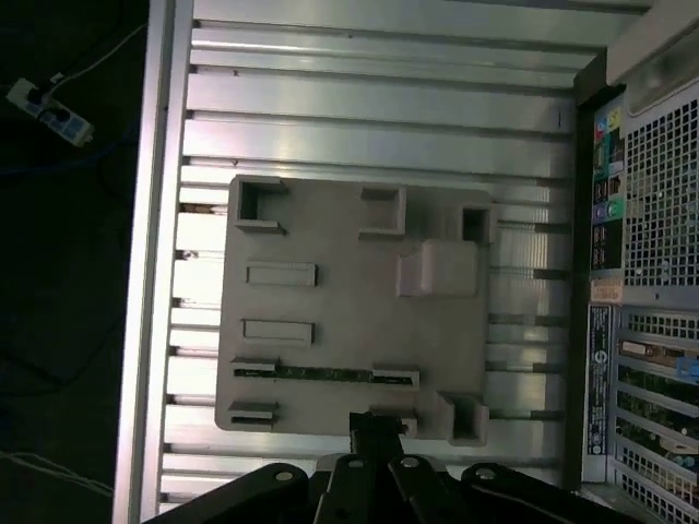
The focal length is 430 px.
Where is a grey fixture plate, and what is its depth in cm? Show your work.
Pixel: (329, 241)
Edge pixels: (222, 301), (486, 318)
Span in the image = √((486 - 222)² + (318 - 301)²) = 265 px
Actual span ≈ 21.6 cm
Depth = focal length · actual span / span in the image = 430 · 21.6 / 265 = 35.0 cm
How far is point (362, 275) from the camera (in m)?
0.35
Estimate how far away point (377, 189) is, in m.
0.32
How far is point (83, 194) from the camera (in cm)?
116.2
